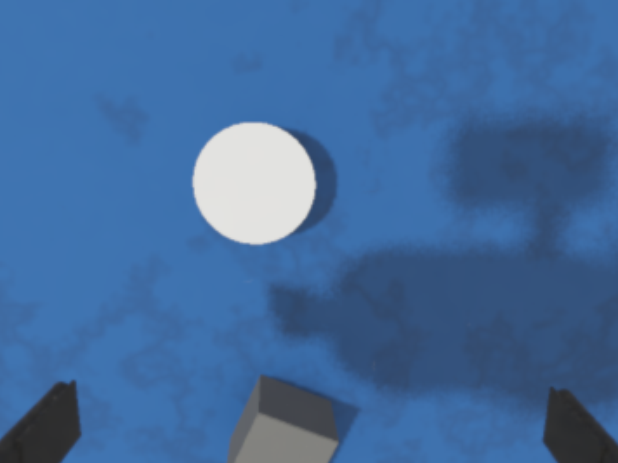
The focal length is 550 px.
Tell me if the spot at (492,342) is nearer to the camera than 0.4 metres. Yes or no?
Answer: yes
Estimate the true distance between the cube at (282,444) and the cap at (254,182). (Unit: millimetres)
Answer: 100 millimetres
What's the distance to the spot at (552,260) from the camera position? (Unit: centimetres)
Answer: 23.6 centimetres
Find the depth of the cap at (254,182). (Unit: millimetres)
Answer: 195 millimetres
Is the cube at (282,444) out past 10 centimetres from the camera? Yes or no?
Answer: yes
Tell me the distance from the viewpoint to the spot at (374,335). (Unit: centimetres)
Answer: 23.7 centimetres
